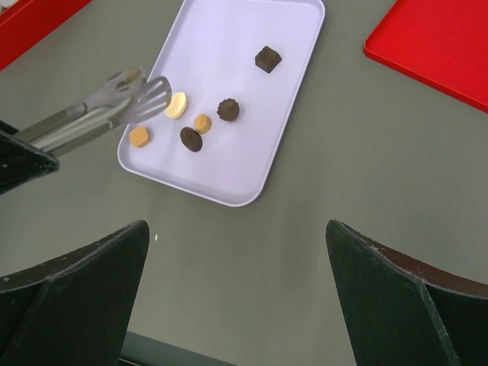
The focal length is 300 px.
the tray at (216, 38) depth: 43.6 centimeters
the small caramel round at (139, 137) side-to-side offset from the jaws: left by 14.2 centimeters
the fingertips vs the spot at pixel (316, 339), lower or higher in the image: higher
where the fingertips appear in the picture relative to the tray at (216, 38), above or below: below
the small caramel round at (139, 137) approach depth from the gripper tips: 24.1 centimeters
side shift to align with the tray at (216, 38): left by 3.6 centimeters
